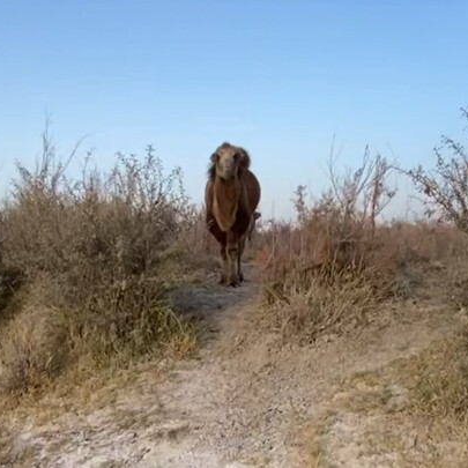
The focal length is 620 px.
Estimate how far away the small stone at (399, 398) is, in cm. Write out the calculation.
Edge pixels: (396, 384), (396, 411)
True size ~ 20.3 cm
Size in pixels = 411 - 384 = 27 px
Distance = focal length * true size / size in pixels = 620 * 20.3 / 27 = 466.1 cm
